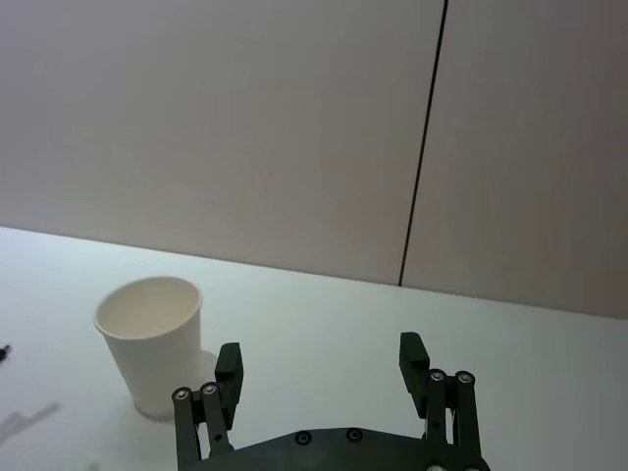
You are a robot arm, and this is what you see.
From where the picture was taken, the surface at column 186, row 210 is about 0.673 m away.
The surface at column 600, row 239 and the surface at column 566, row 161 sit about 0.130 m from each other.
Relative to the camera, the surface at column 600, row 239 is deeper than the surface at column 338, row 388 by 0.083 m.
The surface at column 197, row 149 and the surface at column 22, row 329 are 0.357 m apart.
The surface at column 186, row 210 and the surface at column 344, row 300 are 0.317 m apart.
